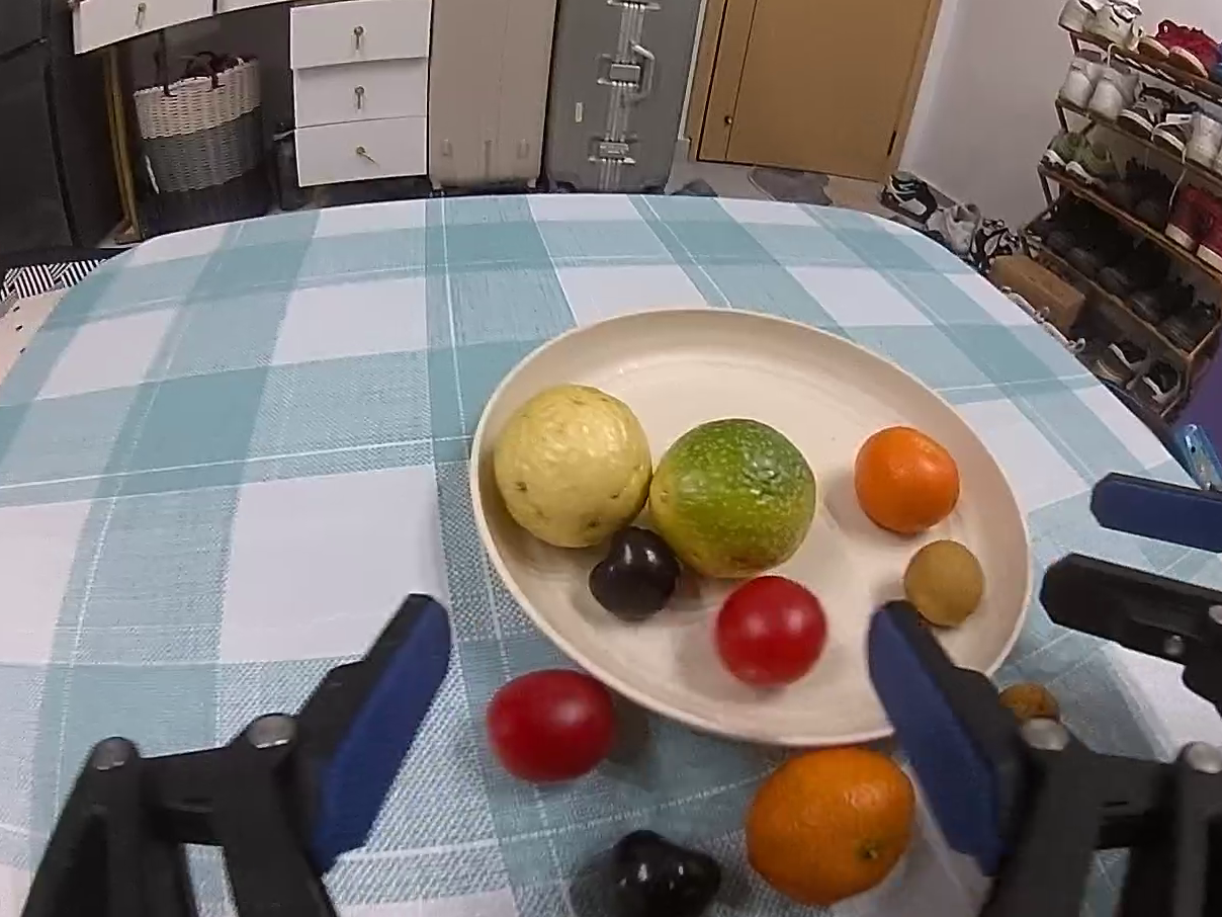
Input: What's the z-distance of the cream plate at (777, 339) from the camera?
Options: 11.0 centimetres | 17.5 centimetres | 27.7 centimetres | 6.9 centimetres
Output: 27.7 centimetres
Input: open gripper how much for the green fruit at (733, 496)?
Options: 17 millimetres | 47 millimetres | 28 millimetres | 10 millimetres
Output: 47 millimetres
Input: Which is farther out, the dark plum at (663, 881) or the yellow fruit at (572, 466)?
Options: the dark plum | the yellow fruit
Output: the yellow fruit
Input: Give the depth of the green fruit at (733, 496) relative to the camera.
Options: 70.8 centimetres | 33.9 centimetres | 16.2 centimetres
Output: 16.2 centimetres
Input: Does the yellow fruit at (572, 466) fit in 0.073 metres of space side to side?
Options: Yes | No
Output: Yes
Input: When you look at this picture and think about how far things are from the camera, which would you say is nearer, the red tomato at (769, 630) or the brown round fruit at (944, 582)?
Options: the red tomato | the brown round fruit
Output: the red tomato
